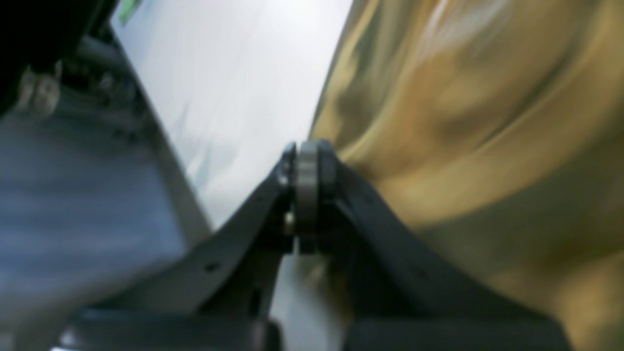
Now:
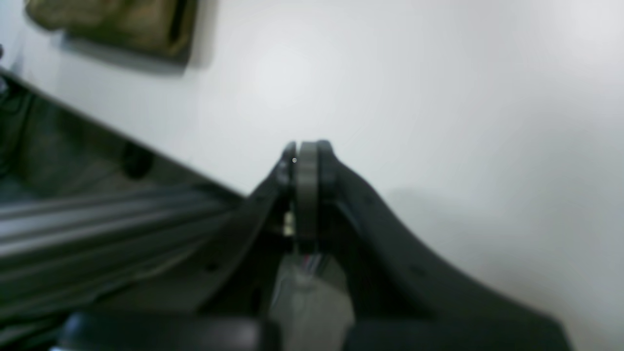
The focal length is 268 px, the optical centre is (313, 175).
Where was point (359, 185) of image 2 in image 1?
on the gripper
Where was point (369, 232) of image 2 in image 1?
on the gripper
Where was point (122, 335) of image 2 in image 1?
on the gripper
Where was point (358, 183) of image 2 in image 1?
on the gripper
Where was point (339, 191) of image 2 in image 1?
on the gripper
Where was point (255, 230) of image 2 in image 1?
on the gripper
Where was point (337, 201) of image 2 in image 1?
on the gripper
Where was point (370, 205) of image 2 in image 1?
on the gripper
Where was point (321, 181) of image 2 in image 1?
on the gripper
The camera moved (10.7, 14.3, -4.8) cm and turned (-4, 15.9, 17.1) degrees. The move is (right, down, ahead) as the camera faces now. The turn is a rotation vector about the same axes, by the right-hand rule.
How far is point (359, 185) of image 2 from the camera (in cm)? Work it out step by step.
In image 1: it moves with the camera, so can't triangulate
Estimated depth ≈ 8.9 cm
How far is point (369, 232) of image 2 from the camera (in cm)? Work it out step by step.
In image 1: it moves with the camera, so can't triangulate
Estimated depth ≈ 7.0 cm
